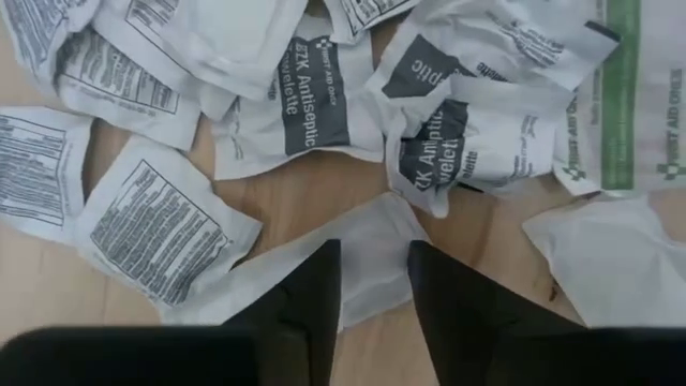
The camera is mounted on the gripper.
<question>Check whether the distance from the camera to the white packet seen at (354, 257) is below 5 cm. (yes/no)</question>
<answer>no</answer>
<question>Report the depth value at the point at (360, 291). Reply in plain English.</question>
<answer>The image puts the point at (360, 291) at a depth of 9.4 cm.</answer>
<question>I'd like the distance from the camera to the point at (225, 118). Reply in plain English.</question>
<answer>The camera is separated from the point at (225, 118) by 8.8 cm.</answer>
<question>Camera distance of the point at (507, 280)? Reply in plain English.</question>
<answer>The distance from the camera to the point at (507, 280) is 9.0 cm.</answer>
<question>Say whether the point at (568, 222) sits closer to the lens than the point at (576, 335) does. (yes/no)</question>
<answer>no</answer>
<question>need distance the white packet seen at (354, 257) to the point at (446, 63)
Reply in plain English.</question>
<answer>The segment joining the white packet seen at (354, 257) and the point at (446, 63) has a length of 5.3 cm.</answer>
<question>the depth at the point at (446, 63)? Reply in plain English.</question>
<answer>The distance between the lens and the point at (446, 63) is 7.8 cm.</answer>
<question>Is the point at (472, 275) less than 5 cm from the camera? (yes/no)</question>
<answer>no</answer>
